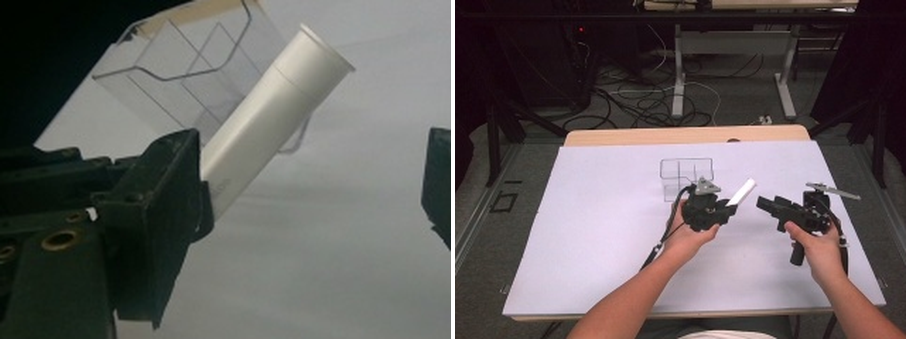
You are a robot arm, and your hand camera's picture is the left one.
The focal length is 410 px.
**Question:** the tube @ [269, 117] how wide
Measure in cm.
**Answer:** about 2 centimeters

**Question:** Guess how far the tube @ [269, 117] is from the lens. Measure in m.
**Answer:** about 0.15 meters

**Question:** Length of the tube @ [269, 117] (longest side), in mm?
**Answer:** about 68 millimeters

